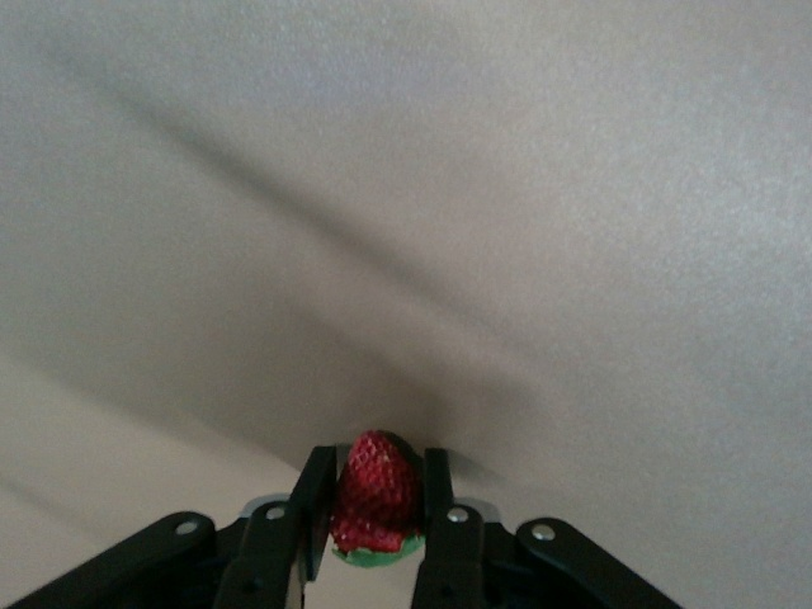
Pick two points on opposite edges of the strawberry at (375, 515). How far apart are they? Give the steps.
True span ≈ 3.8 cm
Opposite edges: (374, 565), (379, 431)
Apparent span = √((379 - 374)² + (565 - 431)²) = 134 px
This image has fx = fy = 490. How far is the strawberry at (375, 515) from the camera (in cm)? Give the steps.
Distance = focal length × true span / apparent span = 490 × 3.8 / 134 = 13.9 cm
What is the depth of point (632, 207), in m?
0.122
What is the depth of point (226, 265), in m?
0.143
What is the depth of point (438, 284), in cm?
13.6
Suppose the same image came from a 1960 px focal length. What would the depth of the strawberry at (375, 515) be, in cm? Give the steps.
Distance = focal length × true span / apparent span = 1960 × 3.8 / 134 = 55.6 cm
